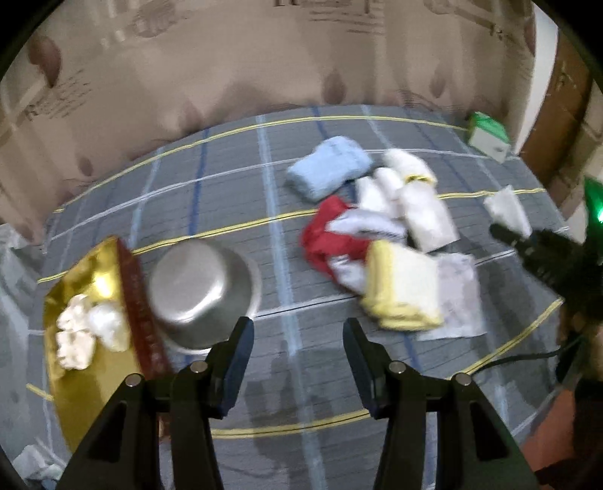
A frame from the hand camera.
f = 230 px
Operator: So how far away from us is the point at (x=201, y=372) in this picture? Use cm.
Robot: 7 cm
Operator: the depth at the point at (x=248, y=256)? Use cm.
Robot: 24 cm
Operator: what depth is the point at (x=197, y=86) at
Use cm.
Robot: 29 cm
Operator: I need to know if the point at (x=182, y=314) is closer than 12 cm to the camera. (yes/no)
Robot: no
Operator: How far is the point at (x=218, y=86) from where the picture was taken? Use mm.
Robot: 306 mm
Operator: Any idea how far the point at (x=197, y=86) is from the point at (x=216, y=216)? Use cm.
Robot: 26 cm
